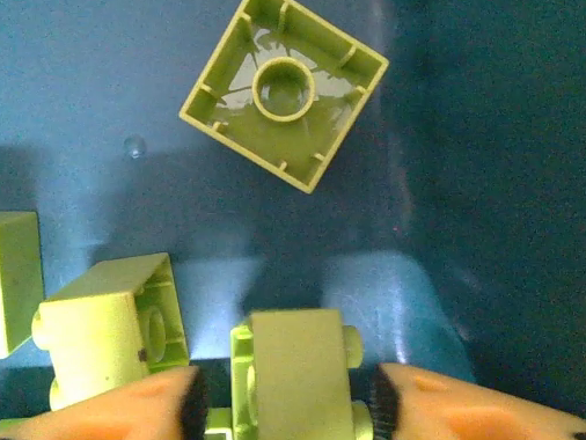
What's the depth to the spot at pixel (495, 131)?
8.2 centimetres
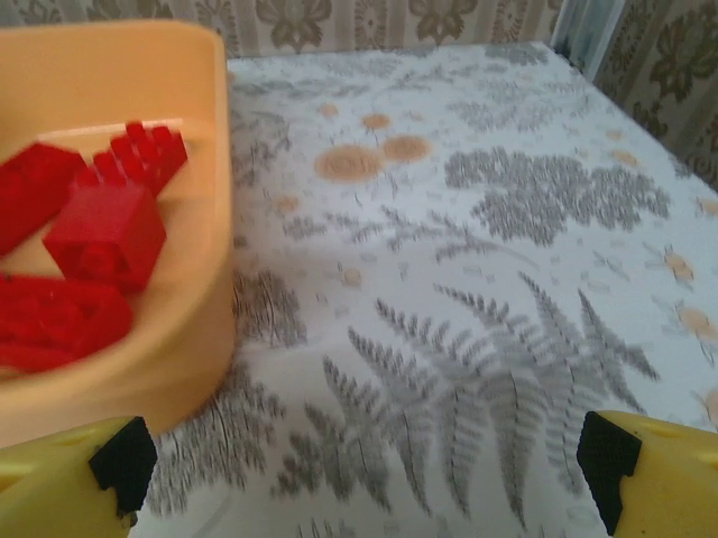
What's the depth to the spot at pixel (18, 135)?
26.1 centimetres
